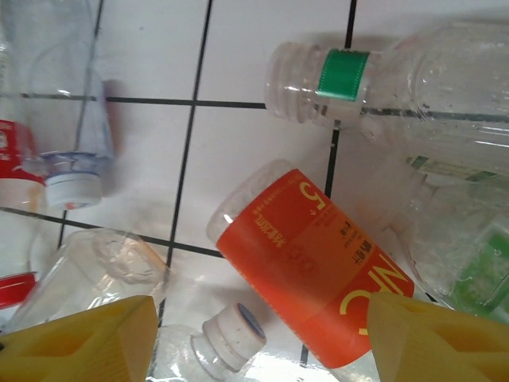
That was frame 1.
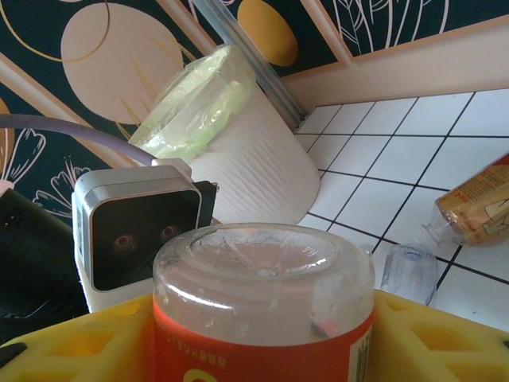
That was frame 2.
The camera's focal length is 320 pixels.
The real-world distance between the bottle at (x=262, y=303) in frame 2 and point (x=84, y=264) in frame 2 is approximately 0.09 m.
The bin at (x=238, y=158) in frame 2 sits 0.49 m from the camera.
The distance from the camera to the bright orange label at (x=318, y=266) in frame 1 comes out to 0.13 m.
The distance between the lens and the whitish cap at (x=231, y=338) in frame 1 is 0.17 m.
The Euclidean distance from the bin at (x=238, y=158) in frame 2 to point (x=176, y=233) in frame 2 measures 0.37 m.
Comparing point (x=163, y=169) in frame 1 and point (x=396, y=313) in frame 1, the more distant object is point (x=163, y=169) in frame 1.
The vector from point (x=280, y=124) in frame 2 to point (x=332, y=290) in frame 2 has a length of 0.51 m.
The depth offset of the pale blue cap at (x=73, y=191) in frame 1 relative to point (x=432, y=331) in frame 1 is 0.13 m.
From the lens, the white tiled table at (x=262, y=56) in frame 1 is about 0.21 m away.
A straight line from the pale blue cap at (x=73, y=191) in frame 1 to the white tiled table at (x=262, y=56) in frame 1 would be 0.15 m long.
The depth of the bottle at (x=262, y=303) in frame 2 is 0.06 m.
